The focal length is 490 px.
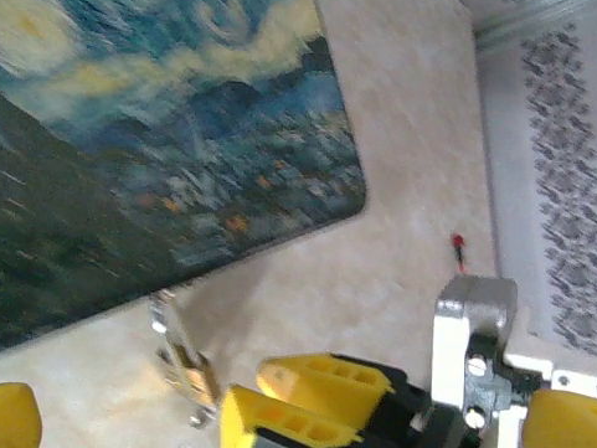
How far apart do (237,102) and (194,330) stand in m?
0.133

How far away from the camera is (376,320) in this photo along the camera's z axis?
1.305ft

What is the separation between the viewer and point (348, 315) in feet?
1.221

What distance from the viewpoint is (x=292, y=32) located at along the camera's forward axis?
0.775 ft

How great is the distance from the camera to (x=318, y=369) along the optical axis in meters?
0.236

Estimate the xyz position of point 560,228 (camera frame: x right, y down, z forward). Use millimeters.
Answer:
(331, 6, 630)

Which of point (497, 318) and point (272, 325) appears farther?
point (272, 325)

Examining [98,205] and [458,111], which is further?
[458,111]

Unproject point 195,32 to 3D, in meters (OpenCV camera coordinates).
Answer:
(-0.040, -0.075, 0.190)

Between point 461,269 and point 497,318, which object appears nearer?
point 497,318

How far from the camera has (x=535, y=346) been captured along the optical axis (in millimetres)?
153

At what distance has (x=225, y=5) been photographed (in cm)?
20.5

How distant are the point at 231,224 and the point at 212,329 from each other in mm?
111

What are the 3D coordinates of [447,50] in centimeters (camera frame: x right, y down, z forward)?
(17.9, -21.0, 60.0)

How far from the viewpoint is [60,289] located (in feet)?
0.450

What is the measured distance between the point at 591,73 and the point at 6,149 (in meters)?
0.699

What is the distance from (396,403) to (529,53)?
0.642 metres

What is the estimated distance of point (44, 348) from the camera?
0.209 metres

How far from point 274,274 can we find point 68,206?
191 millimetres

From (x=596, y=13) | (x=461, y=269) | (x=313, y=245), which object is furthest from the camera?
(x=596, y=13)

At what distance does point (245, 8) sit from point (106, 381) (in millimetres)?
183

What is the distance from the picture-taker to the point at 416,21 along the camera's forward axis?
54.5 cm

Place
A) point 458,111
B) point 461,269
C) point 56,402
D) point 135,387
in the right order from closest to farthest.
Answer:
point 56,402 → point 135,387 → point 461,269 → point 458,111
